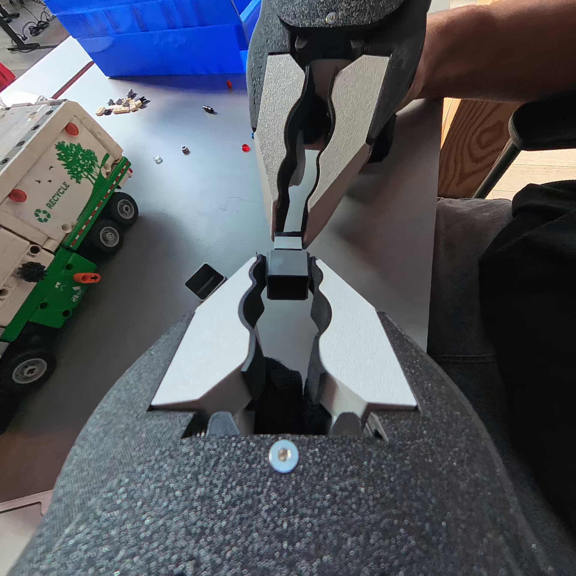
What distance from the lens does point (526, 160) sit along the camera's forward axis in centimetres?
110.9

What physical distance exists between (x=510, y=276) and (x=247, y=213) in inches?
10.82

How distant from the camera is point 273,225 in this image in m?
0.15

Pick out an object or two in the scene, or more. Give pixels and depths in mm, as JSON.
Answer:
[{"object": "toy truck", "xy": [56, 193], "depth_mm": 172}, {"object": "table", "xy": [187, 199], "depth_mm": 242}]

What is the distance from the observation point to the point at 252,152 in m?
0.26

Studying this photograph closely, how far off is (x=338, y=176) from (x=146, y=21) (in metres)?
0.39

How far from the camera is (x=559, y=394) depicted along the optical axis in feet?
0.66

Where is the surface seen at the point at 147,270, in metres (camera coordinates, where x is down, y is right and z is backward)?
(-0.015, -0.123, -0.211)

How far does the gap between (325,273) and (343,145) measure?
0.229 ft

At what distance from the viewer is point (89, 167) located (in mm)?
192

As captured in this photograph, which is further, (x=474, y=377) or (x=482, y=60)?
(x=474, y=377)

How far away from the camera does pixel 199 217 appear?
0.751 ft

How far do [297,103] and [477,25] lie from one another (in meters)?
0.19

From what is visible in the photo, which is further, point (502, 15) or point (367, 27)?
point (502, 15)

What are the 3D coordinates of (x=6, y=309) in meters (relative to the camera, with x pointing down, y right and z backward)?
(0.014, -0.179, -0.154)

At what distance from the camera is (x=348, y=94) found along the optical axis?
0.413 feet

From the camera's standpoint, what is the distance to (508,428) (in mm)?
243
